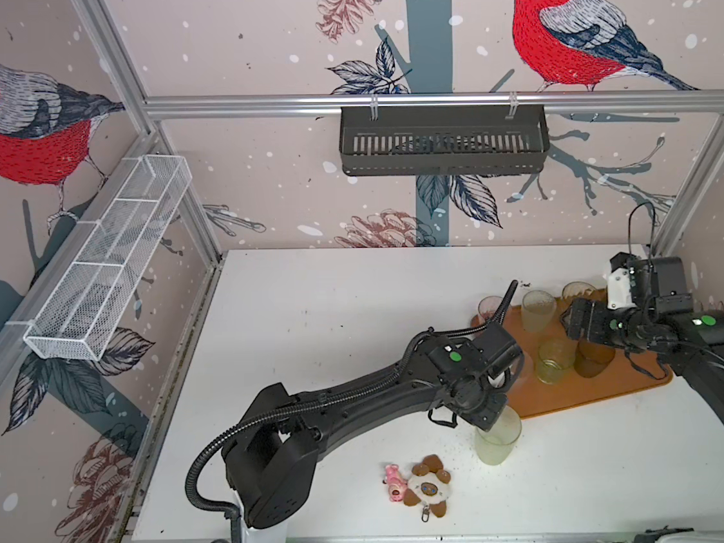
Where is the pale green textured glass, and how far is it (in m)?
(538, 306), 1.058 m
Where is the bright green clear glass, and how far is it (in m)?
(555, 359), 0.993 m
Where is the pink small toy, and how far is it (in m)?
(397, 484), 0.814 m
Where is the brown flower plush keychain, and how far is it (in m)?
(428, 482), 0.826 m
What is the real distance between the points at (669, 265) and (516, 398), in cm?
45.1
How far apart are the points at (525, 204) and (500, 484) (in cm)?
66.3
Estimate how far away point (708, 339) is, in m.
0.538
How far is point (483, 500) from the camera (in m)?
0.834
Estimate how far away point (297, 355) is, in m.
1.021
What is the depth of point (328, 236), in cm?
123.8
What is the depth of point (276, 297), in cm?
112.6
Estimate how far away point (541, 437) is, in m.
0.907
